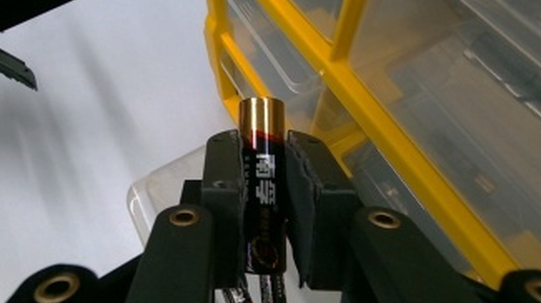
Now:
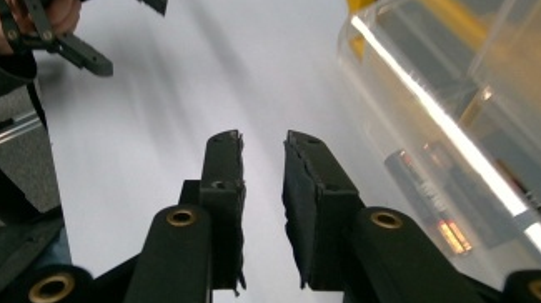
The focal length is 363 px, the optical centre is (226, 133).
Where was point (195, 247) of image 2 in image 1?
on the gripper
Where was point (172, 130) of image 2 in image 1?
[62, 189]
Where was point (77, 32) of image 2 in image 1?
out of view
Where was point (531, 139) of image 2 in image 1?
hidden
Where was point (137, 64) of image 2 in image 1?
[26, 118]
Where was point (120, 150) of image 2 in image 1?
[11, 212]
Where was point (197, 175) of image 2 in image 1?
[85, 234]
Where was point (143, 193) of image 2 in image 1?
[34, 256]
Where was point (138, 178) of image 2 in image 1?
[29, 240]
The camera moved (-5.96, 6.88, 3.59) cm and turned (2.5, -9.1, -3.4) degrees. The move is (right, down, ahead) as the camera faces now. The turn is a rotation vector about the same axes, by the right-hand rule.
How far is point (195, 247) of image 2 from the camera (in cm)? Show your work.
Match in image 1: it moves with the camera, so can't triangulate
Estimated depth ≈ 6.3 cm
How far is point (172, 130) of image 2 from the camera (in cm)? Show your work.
Match in image 1: (62, 189)
Lens distortion: small
Without the rotation = (62, 189) rotated by (-2.5, 9.1, 3.4) degrees = (123, 194)
Shift in y = 194 - 130 = 64 px
Pixels from centre = 194 - 133 = 61 px
Depth = (focal length * move down - pixels from centre * move ahead) / shift = (363 * 6.88 - 61 * 3.59) / 64 = (2497.44 - 218.99) / 64 = 2278.45 / 64 = 35.6 cm
